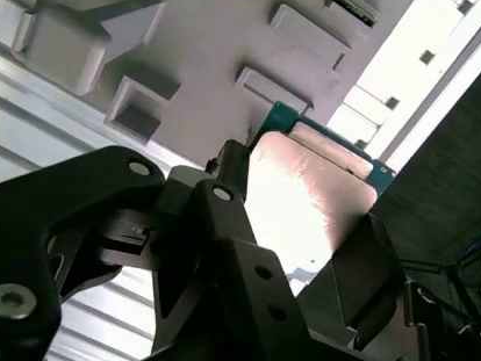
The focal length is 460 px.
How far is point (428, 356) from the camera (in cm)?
9.3
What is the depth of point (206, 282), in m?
0.09
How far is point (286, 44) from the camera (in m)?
0.32
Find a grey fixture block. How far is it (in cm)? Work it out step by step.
Position in the image: (289, 24)
Edge pixels: (274, 14), (339, 59)
Apparent size = √((339 − 274)² + (59 − 14)²) = 79 px
Actual size ≈ 5.3 cm
Distance = focal length × actual size / apparent size = 460 × 5.3 / 79 = 30.9 cm
